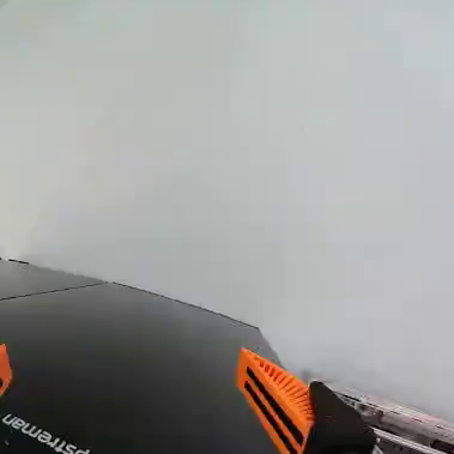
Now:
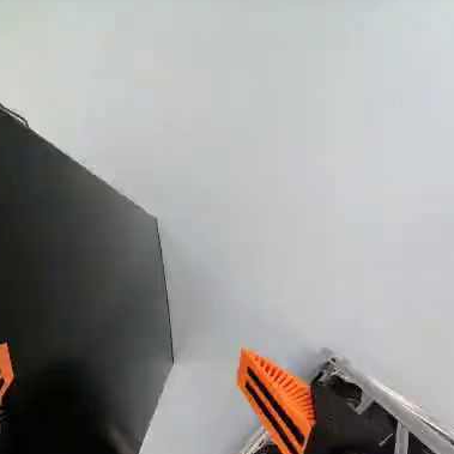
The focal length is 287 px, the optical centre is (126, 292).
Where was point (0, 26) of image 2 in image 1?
out of view
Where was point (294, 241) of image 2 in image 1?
[245, 277]
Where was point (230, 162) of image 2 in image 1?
[168, 220]
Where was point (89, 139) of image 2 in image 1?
[42, 228]
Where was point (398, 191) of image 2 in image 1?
[324, 211]
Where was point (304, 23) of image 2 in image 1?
[197, 88]
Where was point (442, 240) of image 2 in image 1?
[381, 244]
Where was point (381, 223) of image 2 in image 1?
[319, 243]
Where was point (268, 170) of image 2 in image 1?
[204, 220]
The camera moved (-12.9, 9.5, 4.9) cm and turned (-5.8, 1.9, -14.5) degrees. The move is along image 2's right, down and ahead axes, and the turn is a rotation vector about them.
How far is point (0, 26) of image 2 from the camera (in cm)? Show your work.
In image 1: out of view, so can't triangulate
Depth ≈ 96.1 cm
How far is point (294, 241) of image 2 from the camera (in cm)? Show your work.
In image 1: (245, 277)
Lens distortion: small
Without the rotation = (245, 277) rotated by (5.8, -1.9, 14.5) degrees = (238, 277)
Parallax in x = 238 - 294 = -56 px
Pixels from centre = 238 - 126 = 112 px
Depth = (focal length · move right - pixels from centre · move ahead) / parallax = (287 · (-12.9) - 112 · 4.9) / (-56) = (-3702.3 - 548.8) / (-56) = -4251.1 / (-56) = 75.9 cm
